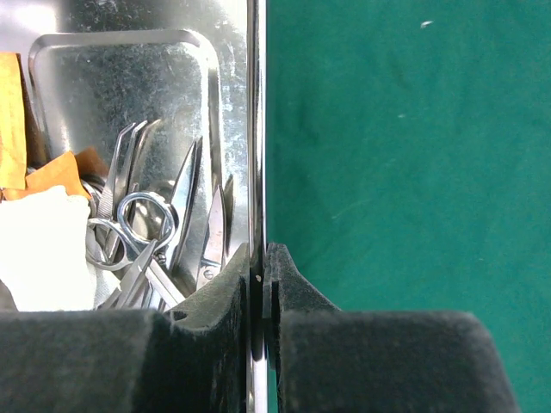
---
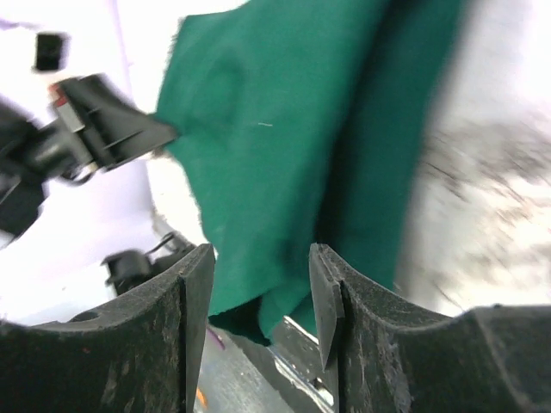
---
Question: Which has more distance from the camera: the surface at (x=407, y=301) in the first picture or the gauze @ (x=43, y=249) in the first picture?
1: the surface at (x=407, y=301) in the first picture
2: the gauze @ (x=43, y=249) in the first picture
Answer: 1: the surface at (x=407, y=301) in the first picture

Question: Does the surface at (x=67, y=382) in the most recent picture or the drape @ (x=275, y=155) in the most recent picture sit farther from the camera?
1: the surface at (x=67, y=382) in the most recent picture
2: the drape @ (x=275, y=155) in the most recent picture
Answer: 2: the drape @ (x=275, y=155) in the most recent picture

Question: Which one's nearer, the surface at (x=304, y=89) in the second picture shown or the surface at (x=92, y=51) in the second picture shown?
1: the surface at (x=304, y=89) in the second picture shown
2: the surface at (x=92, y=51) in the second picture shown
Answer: 1: the surface at (x=304, y=89) in the second picture shown

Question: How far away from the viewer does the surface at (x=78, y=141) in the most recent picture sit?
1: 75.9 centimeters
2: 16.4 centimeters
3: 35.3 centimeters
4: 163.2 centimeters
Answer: 3: 35.3 centimeters

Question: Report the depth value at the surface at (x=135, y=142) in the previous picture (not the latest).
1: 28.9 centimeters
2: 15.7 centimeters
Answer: 2: 15.7 centimeters

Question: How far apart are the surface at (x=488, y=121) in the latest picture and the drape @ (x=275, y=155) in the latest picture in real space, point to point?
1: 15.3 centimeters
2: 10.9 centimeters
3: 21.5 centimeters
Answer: 2: 10.9 centimeters

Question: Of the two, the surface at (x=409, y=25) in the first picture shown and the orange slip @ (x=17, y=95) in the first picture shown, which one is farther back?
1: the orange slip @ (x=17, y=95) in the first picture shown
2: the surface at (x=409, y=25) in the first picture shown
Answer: 2: the surface at (x=409, y=25) in the first picture shown

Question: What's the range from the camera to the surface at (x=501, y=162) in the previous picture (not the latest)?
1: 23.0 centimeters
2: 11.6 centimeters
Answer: 1: 23.0 centimeters

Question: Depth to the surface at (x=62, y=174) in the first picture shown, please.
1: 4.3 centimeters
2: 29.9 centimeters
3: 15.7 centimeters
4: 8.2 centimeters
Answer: 3: 15.7 centimeters

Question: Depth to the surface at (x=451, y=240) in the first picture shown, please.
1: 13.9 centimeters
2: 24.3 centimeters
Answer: 2: 24.3 centimeters

